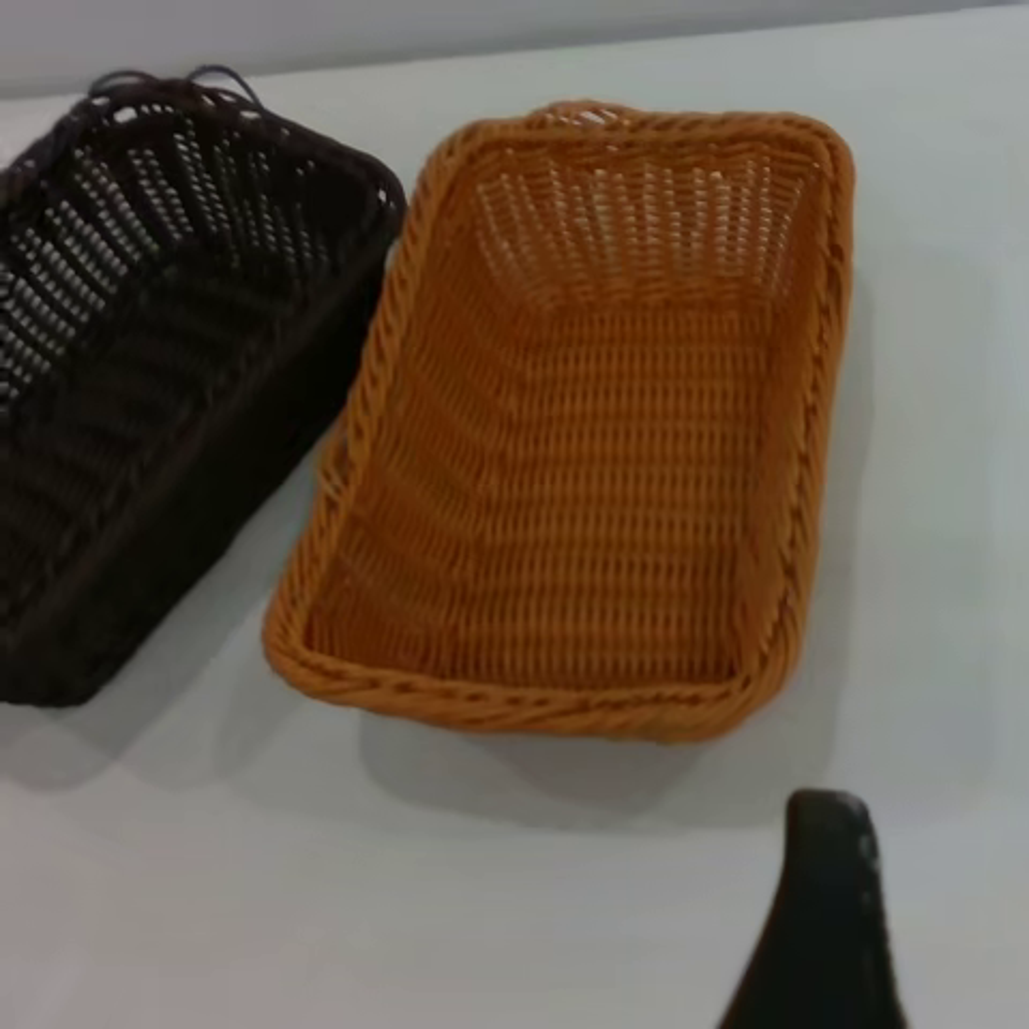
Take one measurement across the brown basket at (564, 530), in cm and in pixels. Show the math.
Physical size ~ 19.4 cm
Edge pixels: (355, 388), (823, 446)
Size in pixels = sqrt((823 - 355)**2 + (446 - 388)**2) = 472 px
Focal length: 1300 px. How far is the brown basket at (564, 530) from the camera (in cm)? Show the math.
Distance from the camera = focal length * physical size / size in pixels = 1300 * 19.4 / 472 = 53.4 cm
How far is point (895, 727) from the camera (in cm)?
50.8
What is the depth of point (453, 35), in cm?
78.7
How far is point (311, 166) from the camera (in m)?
0.62
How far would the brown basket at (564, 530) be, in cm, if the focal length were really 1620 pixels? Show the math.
Distance from the camera = focal length * physical size / size in pixels = 1620 * 19.4 / 472 = 66.6 cm
